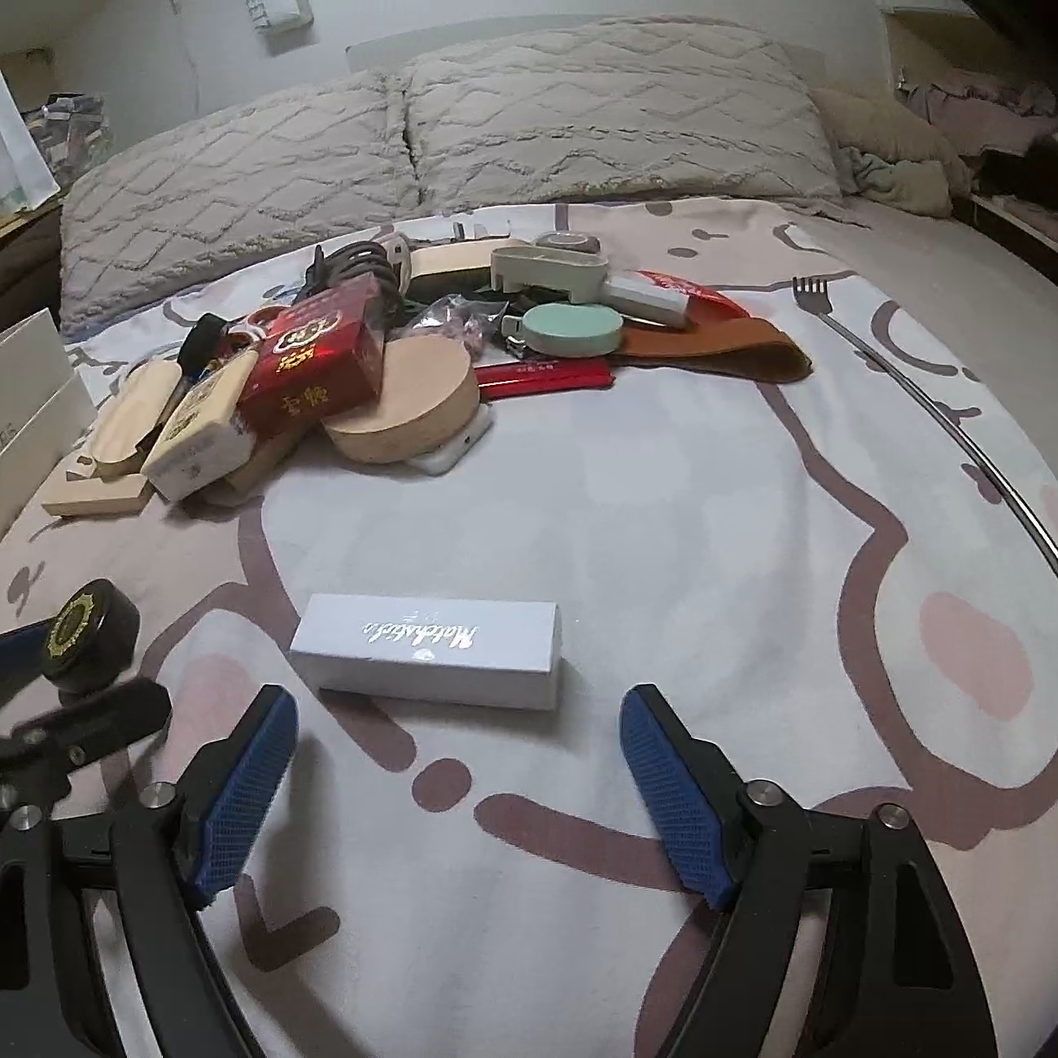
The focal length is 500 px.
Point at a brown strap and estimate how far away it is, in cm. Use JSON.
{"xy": [752, 347], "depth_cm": 18.6}
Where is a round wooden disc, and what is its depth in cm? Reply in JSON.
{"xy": [426, 402], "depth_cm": 18.1}
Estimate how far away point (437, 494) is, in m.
0.178
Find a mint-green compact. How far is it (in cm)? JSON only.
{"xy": [548, 328], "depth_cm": 21.2}
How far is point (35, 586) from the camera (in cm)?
20.2
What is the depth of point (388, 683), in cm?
12.0
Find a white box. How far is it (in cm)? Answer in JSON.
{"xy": [477, 652], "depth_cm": 10.9}
